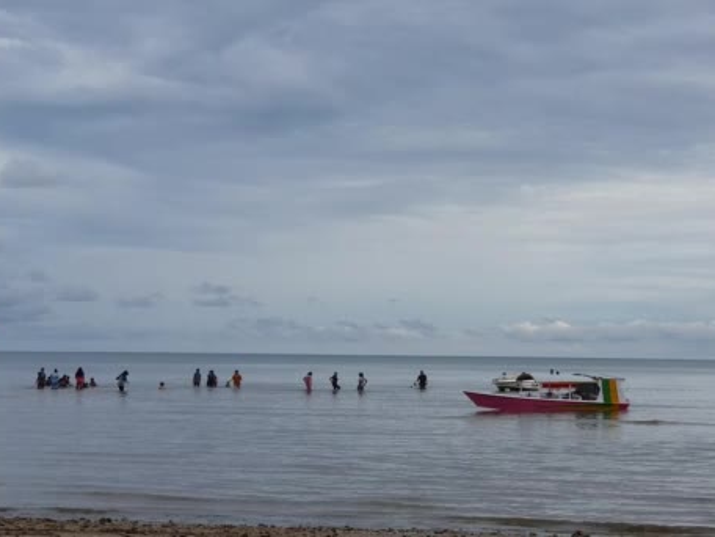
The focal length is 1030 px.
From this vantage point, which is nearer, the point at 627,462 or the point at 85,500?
the point at 85,500

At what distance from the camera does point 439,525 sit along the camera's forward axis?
19.0m

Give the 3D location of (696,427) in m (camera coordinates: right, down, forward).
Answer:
(14.30, 6.71, 43.41)

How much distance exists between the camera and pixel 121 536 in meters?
15.9

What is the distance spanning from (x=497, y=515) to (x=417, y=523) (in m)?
1.84

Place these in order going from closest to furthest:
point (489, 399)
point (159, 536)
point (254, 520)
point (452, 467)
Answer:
point (159, 536) → point (254, 520) → point (452, 467) → point (489, 399)

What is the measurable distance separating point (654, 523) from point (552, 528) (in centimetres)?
220

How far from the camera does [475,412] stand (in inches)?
1973

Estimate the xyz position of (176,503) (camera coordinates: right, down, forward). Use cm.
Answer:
(-373, 484, 2125)

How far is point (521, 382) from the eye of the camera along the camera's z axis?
169 ft

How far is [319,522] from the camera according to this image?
62.6 feet

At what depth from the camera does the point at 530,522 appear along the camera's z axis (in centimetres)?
1933

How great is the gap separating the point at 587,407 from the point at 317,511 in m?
31.6

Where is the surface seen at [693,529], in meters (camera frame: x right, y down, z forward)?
(6.14, 4.77, 18.81)

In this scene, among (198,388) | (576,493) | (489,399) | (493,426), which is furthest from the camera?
(198,388)

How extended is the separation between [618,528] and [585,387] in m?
32.7

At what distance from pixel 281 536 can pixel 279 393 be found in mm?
52888

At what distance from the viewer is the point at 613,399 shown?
49905 millimetres

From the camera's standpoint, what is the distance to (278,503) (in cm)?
2128

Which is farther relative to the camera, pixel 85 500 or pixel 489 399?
pixel 489 399

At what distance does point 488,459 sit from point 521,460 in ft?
3.06

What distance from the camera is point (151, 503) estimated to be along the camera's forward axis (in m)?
21.1
